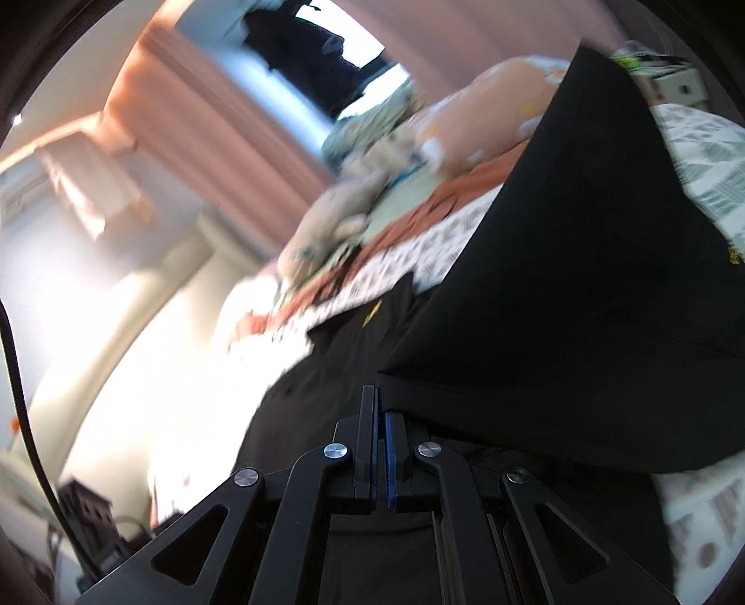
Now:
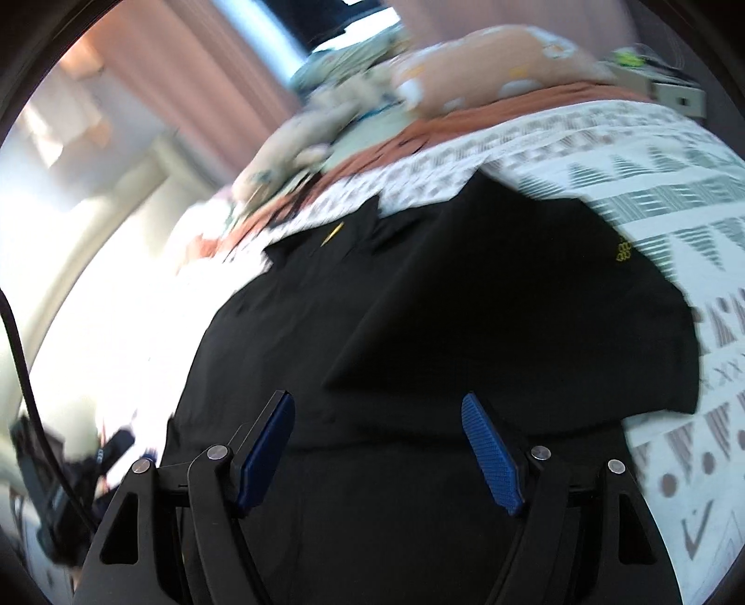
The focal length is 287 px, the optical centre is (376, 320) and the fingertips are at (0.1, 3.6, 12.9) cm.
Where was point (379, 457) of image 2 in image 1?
[411, 546]
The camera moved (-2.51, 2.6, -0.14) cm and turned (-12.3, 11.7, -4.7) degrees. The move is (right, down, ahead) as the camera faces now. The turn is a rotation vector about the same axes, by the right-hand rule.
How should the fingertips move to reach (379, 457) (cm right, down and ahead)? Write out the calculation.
Match in image 1: (411, 546)
Lens distortion: too large to triangulate
Estimated depth ≈ 20.0 cm
Right of the camera ≈ 0.2 cm
Down from the camera ≈ 10.3 cm
Offset = (right, down, depth) - fingertips = (0.2, 10.3, 20.0) - (0.1, 3.6, 12.9) = (0.1, 6.7, 7.1) cm
Between the fingers? no
